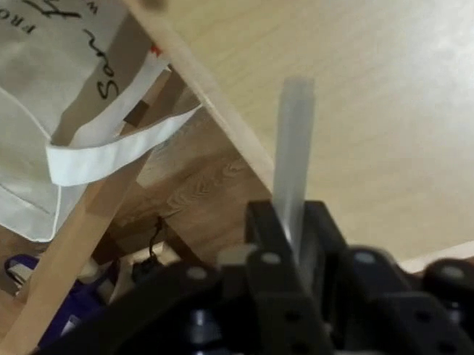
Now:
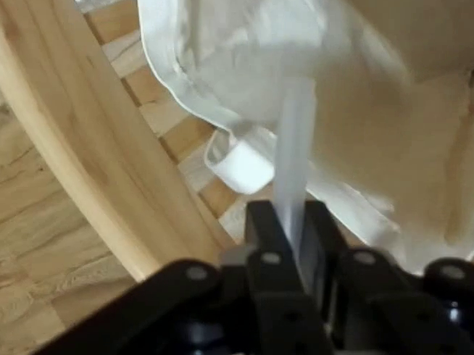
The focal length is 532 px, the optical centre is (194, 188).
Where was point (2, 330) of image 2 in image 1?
out of view
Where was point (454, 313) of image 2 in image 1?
on the gripper
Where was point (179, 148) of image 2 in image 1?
out of view
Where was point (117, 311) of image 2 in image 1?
on the gripper
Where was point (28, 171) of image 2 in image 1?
out of view
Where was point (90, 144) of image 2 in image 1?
out of view
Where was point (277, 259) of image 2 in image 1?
on the gripper
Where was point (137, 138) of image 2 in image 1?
out of view
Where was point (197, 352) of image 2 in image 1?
on the gripper
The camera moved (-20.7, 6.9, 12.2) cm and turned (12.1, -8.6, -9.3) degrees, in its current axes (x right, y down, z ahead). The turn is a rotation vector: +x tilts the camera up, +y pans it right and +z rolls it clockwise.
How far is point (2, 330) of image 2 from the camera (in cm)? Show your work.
In image 1: out of view, so can't triangulate
Depth by eye ~ 205.5 cm
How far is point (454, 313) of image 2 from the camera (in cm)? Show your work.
In image 1: it moves with the camera, so can't triangulate
Depth by eye ~ 11.4 cm
